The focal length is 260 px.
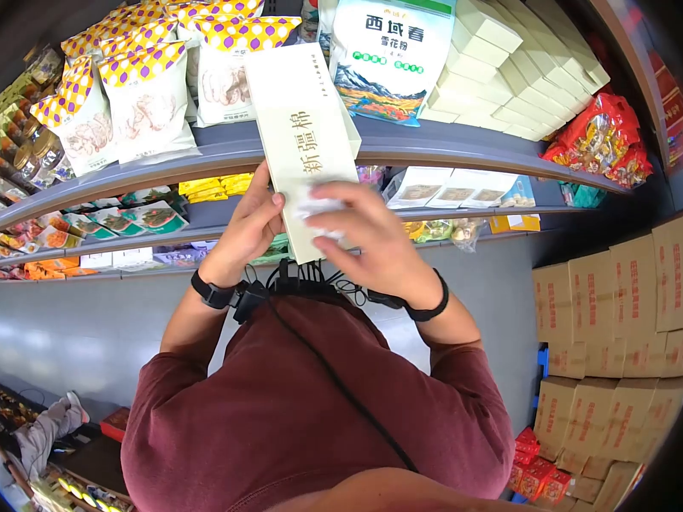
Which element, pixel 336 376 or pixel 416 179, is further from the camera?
pixel 416 179

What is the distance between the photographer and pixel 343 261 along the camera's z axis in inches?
10.17

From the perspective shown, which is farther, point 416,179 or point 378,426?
point 416,179

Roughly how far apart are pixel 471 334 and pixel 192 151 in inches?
21.49

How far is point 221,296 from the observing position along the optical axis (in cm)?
33.3

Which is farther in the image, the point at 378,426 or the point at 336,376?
the point at 336,376

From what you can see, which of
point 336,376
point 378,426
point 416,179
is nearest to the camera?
point 378,426

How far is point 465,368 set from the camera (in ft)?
1.01

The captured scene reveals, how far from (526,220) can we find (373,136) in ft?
5.47

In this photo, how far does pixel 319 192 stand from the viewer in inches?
9.47

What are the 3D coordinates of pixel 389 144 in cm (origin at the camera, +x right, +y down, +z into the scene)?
(10.1, -22.4, 49.1)

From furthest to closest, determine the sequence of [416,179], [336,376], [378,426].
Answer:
[416,179] > [336,376] > [378,426]

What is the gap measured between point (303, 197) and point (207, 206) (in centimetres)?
69.4

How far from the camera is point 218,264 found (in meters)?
0.30

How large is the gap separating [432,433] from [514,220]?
1.79m

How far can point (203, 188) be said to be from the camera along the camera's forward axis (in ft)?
2.31

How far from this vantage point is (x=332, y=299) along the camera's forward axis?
0.54 metres

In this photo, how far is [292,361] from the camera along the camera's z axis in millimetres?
262

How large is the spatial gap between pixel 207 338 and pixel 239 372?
0.14 m

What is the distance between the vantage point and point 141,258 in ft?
3.15

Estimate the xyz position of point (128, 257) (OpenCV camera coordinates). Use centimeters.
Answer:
(-100.0, 2.0, 93.9)

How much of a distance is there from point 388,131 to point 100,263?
136.5cm

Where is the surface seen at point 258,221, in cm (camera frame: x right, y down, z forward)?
(-9.1, -3.8, 27.5)
